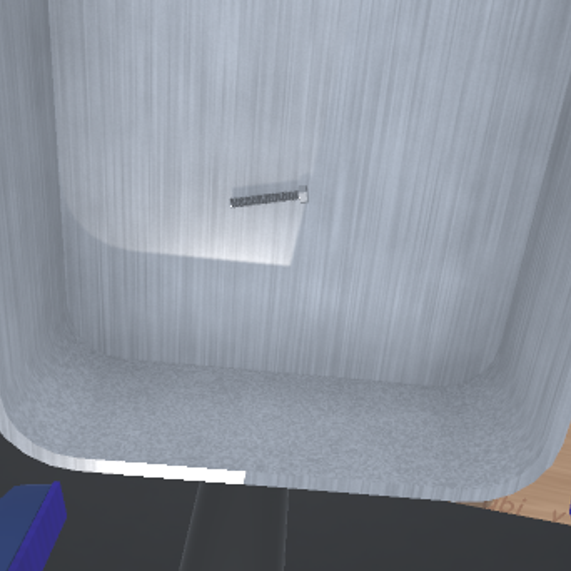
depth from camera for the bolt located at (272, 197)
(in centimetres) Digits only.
24.3

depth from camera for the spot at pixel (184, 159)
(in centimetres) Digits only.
24.3

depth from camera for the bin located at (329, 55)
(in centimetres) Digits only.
22.3

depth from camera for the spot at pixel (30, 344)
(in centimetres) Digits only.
24.0

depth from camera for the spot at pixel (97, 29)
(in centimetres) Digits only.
22.3

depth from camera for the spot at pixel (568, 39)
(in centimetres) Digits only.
21.6

